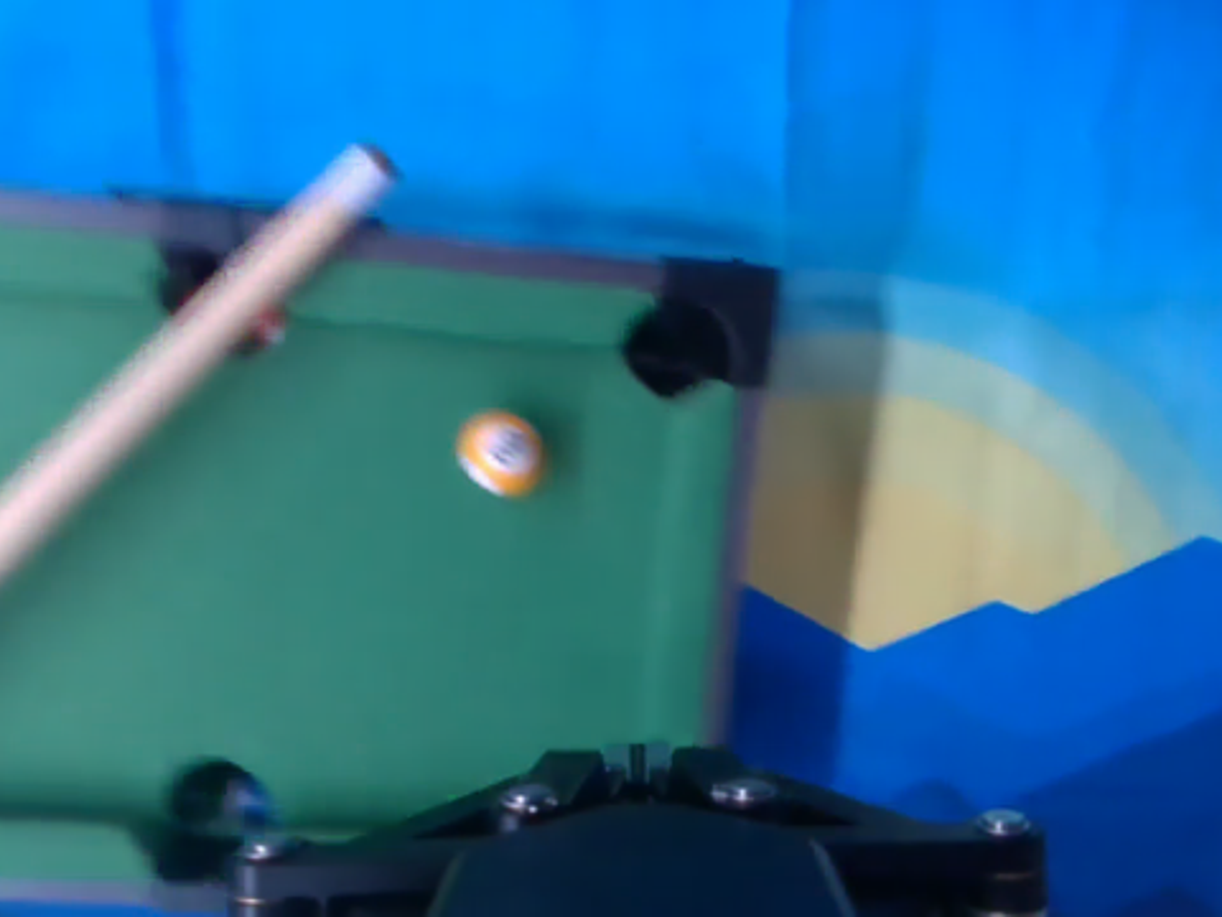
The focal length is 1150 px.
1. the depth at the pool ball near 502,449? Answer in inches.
14.2 inches or so.
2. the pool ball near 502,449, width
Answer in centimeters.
Close to 2.6 centimeters.
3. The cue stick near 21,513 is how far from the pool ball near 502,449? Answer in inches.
Around 5.6 inches, point to point.
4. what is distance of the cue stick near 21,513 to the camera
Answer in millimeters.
It's 345 millimeters away.
